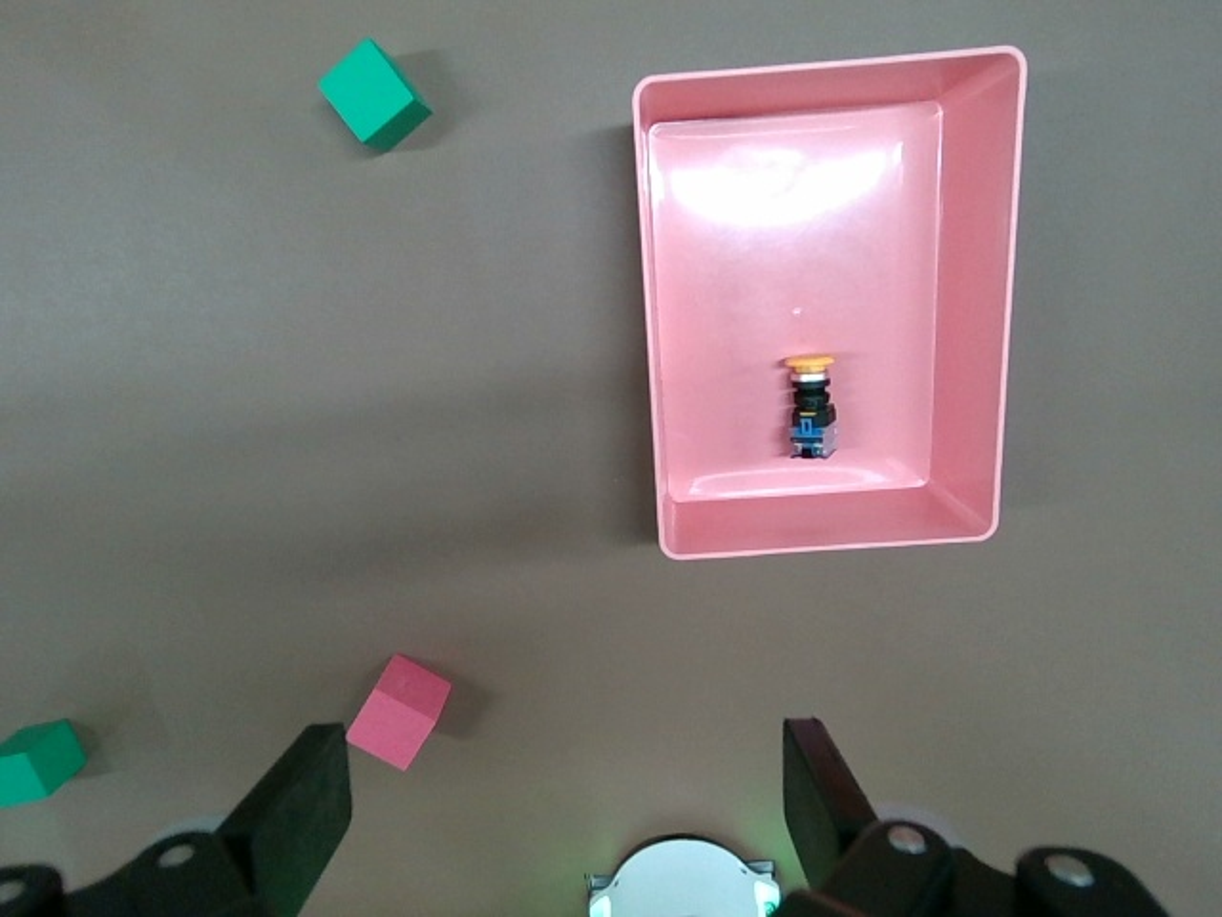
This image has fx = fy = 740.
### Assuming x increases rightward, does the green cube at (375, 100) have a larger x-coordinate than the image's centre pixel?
no

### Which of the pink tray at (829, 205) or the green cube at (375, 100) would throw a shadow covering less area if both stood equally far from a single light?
the green cube

